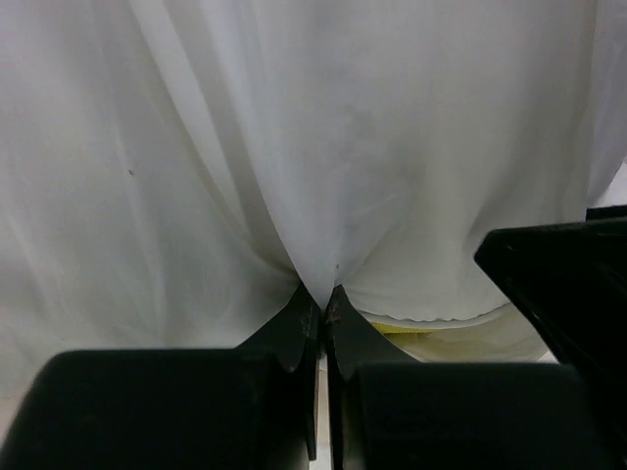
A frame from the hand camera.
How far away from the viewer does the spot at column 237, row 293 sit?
approximately 14.0 centimeters
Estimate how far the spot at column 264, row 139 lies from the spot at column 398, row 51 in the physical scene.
approximately 5.2 centimeters
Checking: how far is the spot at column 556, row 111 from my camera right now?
approximately 13.9 centimeters
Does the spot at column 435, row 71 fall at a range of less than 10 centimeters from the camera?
no
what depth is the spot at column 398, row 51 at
approximately 12.3 centimeters
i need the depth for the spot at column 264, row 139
approximately 12.1 centimeters
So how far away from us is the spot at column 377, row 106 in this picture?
approximately 12.6 centimeters
